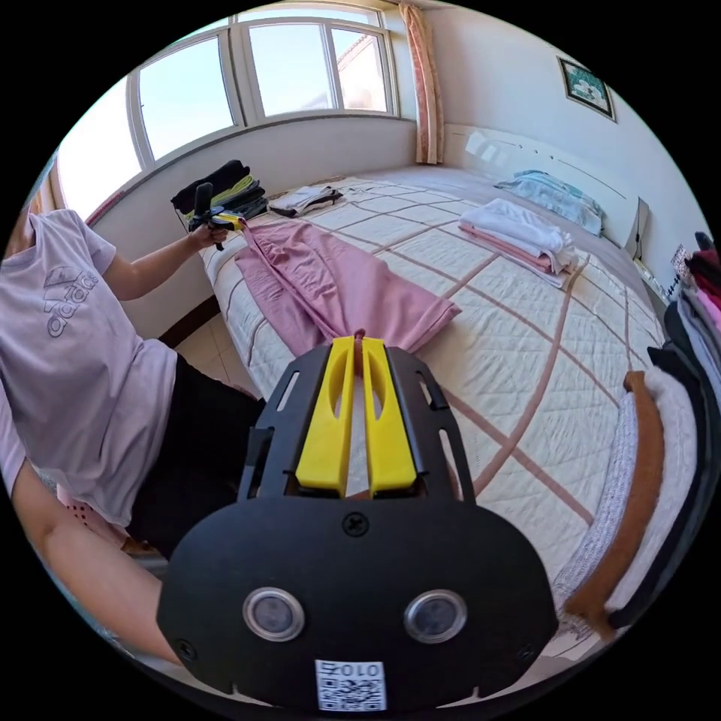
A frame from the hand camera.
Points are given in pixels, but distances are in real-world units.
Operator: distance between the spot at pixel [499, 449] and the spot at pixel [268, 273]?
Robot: approximately 20.7 inches
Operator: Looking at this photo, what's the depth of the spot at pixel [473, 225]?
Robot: approximately 17.3 inches
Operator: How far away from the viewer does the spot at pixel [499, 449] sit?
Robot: approximately 7.6 inches
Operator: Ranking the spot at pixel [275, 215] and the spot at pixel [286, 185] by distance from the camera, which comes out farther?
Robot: the spot at pixel [286, 185]
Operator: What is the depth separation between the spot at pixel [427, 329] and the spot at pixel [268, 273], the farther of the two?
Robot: approximately 6.3 inches
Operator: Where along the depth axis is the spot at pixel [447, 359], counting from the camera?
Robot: approximately 10.4 inches
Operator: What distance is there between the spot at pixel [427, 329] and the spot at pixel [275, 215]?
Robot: approximately 37.2 inches
